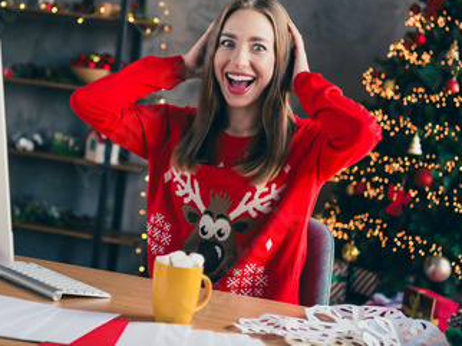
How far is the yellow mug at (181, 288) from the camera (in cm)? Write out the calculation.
Endpoints: (181, 267), (181, 324)
True size ≈ 8.8 cm
Size in pixels = 324 − 267 = 57 px
Focal length ≈ 670 px
Distance from the camera = focal length × true size / size in pixels = 670 × 8.8 / 57 = 103.4 cm
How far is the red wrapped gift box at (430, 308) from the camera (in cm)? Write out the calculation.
Endpoints: (404, 288), (456, 311)
True size ≈ 16.3 cm
Size in pixels = √((456 − 404)² + (311 − 288)²) = 57 px
Distance from the camera = focal length × true size / size in pixels = 670 × 16.3 / 57 = 191.6 cm
